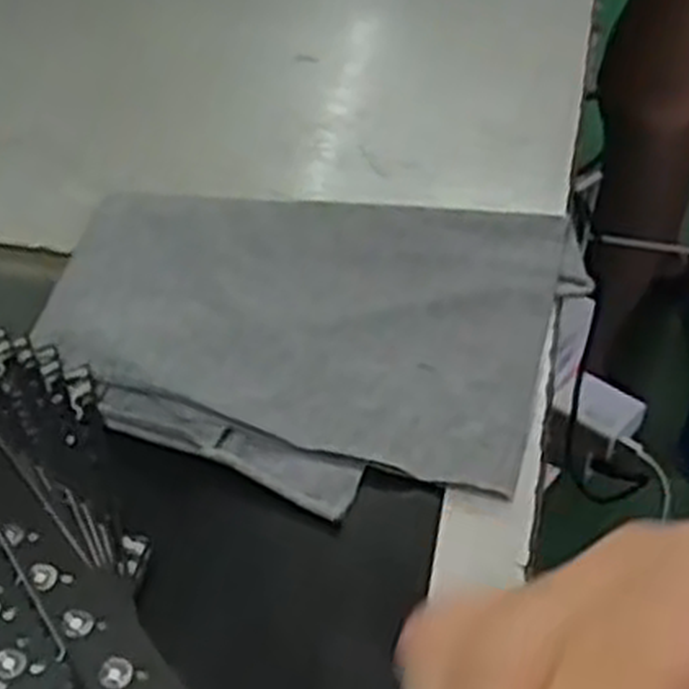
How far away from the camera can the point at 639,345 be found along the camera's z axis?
1.692 meters

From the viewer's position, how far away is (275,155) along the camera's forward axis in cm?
46.8

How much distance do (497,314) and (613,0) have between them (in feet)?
3.602

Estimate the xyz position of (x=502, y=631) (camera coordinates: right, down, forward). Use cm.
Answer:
(2.8, 5.2, 19.6)

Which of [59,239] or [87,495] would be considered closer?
[87,495]

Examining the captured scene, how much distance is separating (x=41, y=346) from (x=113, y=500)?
2.80 inches

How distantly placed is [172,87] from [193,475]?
0.831 ft

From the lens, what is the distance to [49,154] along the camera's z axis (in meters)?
0.470

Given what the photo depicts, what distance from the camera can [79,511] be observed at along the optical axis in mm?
319

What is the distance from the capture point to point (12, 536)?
30.8 centimetres

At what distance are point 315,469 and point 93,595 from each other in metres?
0.079

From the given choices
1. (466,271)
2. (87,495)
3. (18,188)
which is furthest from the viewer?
(18,188)

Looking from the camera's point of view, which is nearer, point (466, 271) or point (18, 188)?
point (466, 271)

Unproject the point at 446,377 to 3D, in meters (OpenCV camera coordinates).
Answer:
(0.034, 0.011, 0.368)

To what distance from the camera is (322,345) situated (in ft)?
1.228

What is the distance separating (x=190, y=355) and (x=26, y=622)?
110 millimetres

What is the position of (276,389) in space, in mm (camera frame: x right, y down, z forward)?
(-23, 15, 357)

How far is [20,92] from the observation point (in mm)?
508

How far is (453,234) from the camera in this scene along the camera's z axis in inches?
16.32

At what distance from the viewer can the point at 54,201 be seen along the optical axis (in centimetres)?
43.9

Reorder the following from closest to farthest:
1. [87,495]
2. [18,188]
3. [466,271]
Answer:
[87,495] → [466,271] → [18,188]

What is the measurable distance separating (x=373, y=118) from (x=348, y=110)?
0.014 meters
